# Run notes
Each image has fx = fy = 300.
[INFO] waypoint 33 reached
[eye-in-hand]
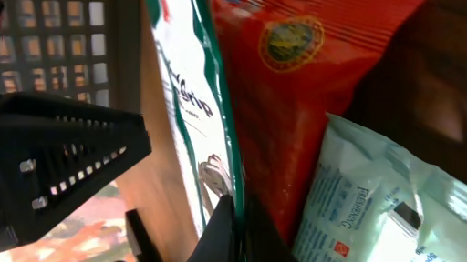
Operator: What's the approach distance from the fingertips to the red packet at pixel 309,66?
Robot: 0.04 m.
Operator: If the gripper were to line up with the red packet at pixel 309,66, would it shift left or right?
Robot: Right.
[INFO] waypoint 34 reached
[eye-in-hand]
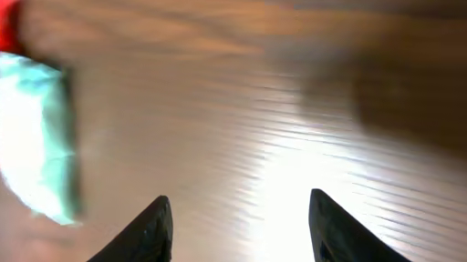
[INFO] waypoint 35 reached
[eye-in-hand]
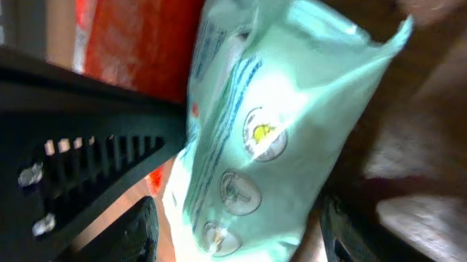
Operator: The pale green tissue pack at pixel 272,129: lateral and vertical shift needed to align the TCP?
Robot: 0.01 m to the right and 0.04 m up.
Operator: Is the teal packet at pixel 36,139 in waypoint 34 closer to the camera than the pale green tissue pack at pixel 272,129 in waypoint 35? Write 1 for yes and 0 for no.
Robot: 0
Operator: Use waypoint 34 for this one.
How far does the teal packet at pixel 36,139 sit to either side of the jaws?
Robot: 0.14 m to the left.
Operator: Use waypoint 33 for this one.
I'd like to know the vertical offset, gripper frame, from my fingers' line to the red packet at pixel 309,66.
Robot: 0.04 m up.
